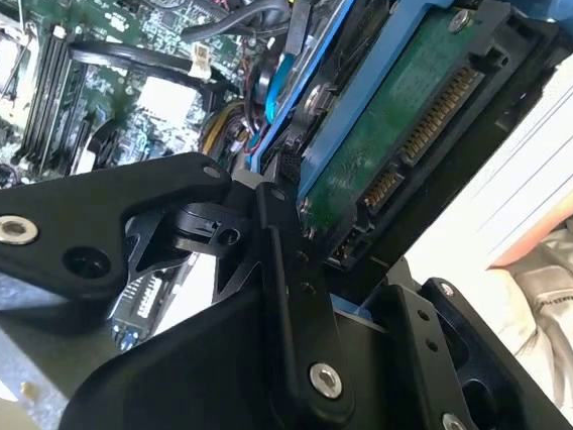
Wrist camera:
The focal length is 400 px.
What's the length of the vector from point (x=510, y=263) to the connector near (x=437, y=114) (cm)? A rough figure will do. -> Straight line: 69 centimeters.
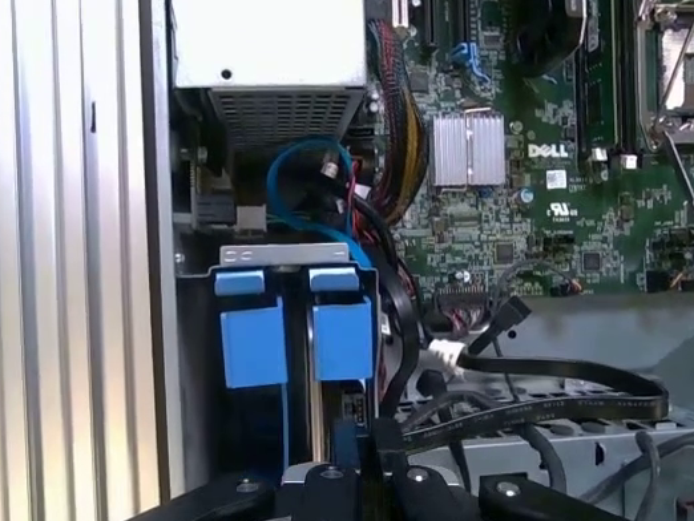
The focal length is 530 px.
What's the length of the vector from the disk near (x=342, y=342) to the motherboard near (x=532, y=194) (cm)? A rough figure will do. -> Straight line: 20 centimeters.
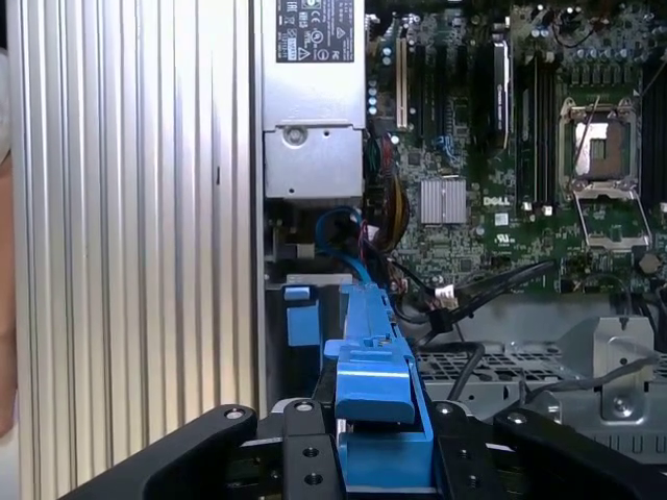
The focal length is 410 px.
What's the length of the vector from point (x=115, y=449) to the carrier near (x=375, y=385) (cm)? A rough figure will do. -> Straight line: 45 centimeters.
